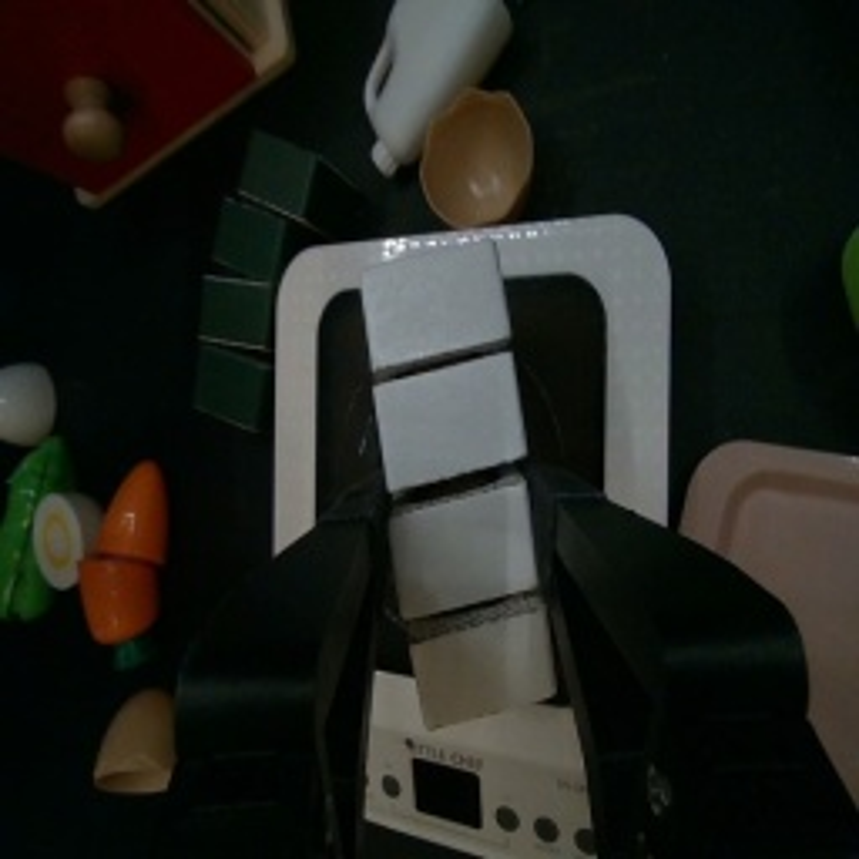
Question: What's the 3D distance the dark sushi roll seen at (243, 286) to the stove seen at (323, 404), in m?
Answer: Close to 0.059 m.

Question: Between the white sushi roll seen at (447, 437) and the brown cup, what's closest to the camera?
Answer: The closer one is the white sushi roll.

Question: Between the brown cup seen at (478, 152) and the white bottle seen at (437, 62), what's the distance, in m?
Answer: It comes to 0.031 m.

